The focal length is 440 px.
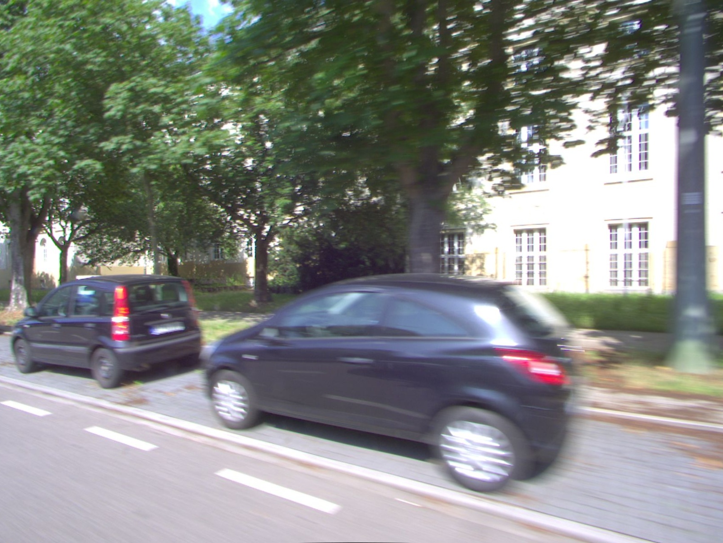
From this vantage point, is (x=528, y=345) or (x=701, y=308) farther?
(x=701, y=308)

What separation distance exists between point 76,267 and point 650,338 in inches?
1638

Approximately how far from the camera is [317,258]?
22881mm

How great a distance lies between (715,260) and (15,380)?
10101 millimetres

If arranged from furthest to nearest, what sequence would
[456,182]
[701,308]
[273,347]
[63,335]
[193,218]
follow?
[193,218]
[456,182]
[63,335]
[701,308]
[273,347]

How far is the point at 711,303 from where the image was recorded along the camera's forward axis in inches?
227

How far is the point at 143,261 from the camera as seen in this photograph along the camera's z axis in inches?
1687

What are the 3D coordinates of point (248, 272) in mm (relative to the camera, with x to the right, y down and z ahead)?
(-9174, 94, 35758)

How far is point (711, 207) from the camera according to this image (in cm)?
581

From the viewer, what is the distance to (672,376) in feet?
18.9

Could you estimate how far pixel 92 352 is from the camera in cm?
623

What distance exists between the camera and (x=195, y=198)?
1795cm

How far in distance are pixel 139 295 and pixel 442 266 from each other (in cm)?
524

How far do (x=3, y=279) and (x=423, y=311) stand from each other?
55.7 meters

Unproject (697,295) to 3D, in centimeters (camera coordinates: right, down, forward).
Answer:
(433, 30, 579)

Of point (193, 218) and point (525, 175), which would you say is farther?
point (193, 218)

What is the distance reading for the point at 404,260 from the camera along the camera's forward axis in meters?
22.0

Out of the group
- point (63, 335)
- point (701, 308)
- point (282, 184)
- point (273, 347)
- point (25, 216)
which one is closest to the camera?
point (273, 347)

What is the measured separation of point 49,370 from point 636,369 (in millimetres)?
9025

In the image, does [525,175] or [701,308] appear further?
[525,175]

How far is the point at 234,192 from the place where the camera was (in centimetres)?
1506

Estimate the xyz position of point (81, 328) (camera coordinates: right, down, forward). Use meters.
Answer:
(-4.01, 0.78, 6.28)

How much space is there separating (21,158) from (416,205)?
816 centimetres
